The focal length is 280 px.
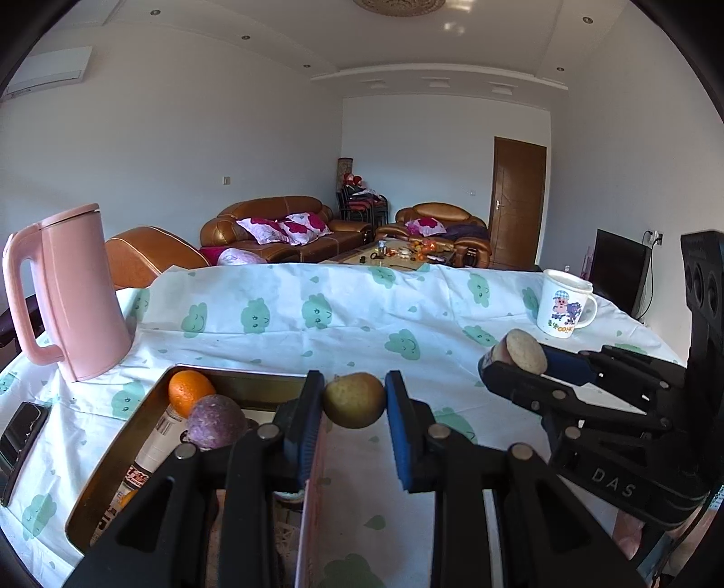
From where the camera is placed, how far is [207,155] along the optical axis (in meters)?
2.143

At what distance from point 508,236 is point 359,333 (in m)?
4.323

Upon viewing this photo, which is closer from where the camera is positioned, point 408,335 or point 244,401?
point 244,401

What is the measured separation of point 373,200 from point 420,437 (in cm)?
425.1

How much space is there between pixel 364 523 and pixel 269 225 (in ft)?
8.417

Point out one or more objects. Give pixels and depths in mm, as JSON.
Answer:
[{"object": "cloud-print tablecloth", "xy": [362, 317], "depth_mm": 411}]

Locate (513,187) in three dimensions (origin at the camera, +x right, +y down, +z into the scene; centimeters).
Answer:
(246.7, -188.7, 347.3)

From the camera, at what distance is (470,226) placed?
3369mm

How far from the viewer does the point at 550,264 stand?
10.691ft

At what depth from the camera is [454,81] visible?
2747 millimetres

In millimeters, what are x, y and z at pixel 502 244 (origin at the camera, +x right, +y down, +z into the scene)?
(2344, -1037, 3841)

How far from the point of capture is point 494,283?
0.458m

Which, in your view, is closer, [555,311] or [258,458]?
[258,458]

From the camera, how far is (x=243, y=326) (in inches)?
14.73

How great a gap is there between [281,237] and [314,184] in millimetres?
1872

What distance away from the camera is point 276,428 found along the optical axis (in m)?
0.078

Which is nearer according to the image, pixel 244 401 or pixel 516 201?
pixel 244 401

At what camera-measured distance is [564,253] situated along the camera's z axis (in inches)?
109.16
